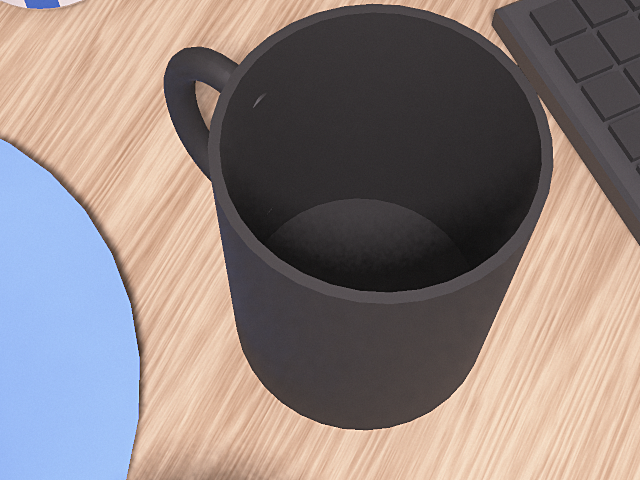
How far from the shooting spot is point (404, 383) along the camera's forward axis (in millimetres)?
316

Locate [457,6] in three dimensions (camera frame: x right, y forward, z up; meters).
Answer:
(0.056, 0.435, 0.095)

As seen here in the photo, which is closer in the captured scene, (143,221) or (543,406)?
(543,406)

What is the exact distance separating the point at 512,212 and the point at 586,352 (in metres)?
0.084

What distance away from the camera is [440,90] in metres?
0.317

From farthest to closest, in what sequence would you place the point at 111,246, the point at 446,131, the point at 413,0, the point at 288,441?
the point at 413,0 → the point at 111,246 → the point at 288,441 → the point at 446,131

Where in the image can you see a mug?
(367, 202)

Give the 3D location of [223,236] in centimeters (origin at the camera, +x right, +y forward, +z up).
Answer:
(-2.6, 28.7, 0.1)

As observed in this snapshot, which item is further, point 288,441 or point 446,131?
point 288,441

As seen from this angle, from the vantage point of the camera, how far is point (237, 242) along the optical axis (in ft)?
0.884

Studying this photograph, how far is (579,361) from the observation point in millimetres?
371

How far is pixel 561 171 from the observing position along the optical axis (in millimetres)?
403

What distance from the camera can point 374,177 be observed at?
1.237 feet

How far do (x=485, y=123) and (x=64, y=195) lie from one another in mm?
155

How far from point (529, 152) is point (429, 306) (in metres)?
0.057

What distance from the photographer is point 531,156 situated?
0.286m

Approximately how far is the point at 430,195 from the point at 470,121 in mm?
58

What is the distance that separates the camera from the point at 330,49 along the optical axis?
0.305m
